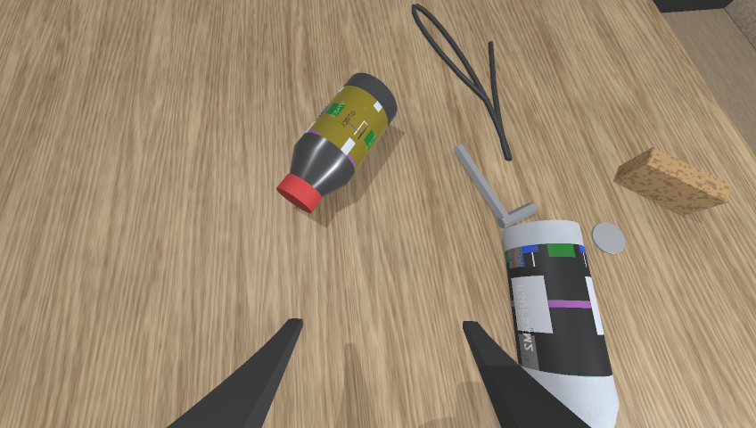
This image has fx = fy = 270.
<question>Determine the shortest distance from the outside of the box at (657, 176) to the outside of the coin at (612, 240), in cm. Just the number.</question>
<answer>4.0</answer>
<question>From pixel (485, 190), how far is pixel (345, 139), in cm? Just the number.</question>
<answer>11.8</answer>
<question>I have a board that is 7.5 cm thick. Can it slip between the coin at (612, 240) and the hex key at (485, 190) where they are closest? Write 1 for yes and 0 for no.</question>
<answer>0</answer>
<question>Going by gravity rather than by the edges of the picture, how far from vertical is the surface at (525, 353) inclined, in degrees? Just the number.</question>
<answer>8</answer>
